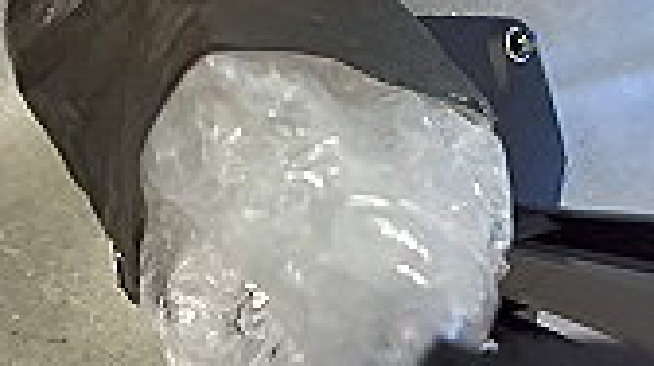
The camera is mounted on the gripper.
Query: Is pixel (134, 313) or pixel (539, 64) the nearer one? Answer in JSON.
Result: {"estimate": "pixel (539, 64)"}
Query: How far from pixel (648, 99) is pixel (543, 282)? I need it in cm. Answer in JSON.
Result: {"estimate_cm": 144.9}
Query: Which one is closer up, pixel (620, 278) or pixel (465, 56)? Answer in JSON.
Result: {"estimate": "pixel (620, 278)"}
